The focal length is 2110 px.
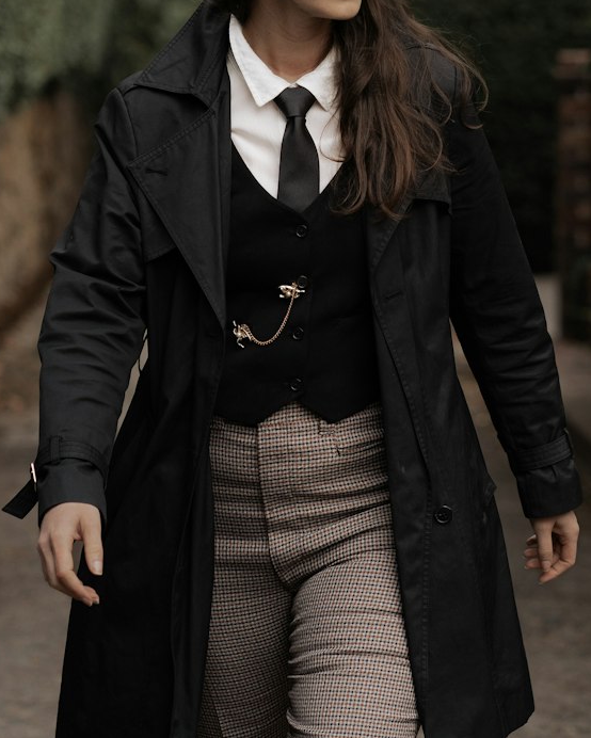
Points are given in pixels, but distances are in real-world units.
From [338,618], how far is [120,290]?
1.88ft

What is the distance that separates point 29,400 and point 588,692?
573cm

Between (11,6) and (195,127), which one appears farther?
(11,6)

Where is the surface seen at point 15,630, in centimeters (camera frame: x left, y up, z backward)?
(89, -83, -669)

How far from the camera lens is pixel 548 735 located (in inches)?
217

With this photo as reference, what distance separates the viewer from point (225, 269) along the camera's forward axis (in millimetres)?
3080

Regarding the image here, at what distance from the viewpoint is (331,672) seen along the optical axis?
3.01 m

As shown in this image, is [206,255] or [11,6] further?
[11,6]

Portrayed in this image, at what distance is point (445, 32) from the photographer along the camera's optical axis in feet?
11.1

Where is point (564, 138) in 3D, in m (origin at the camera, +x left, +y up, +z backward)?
(-1.57, 1.34, -12.22)

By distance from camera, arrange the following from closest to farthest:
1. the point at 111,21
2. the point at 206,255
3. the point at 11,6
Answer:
the point at 206,255, the point at 11,6, the point at 111,21

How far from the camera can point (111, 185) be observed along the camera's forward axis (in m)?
3.09

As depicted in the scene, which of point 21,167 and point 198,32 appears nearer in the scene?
point 198,32

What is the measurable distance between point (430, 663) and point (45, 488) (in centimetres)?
63

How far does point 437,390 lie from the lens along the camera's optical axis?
313 cm

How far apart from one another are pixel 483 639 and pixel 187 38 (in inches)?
40.1

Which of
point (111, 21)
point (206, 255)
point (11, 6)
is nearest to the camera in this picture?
point (206, 255)

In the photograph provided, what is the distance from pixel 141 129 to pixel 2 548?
495 centimetres

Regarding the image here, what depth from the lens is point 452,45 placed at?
3357 mm

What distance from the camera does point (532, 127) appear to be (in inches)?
619

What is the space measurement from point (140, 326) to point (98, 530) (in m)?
0.35

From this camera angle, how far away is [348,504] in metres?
3.10

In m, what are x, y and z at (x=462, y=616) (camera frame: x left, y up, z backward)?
(-0.25, -0.37, -3.12)
